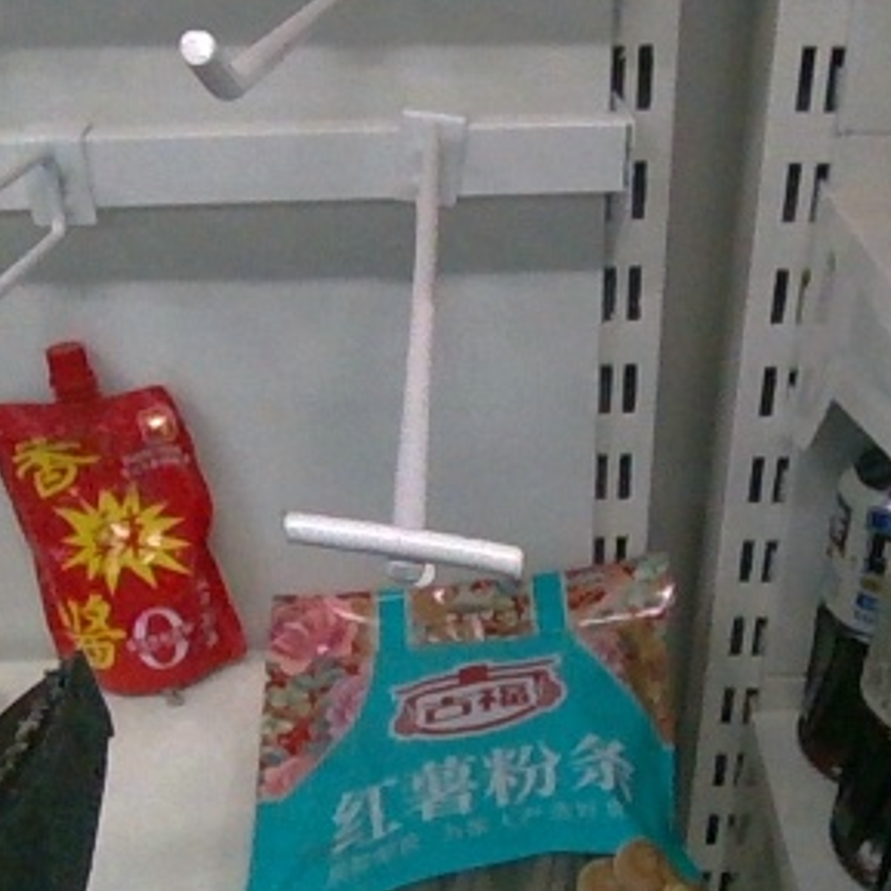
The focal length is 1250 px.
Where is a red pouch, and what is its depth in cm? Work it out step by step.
Location: (103, 473)
Edges: (31, 546), (206, 486)
Size in pixels = √((206 - 31)² + (546 - 486)²) = 185 px
True size ≈ 8.6 cm
Depth = focal length · true size / size in pixels = 1250 · 8.6 / 185 = 58.1 cm
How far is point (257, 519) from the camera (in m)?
0.599
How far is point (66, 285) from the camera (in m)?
0.530
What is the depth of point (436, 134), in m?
0.477
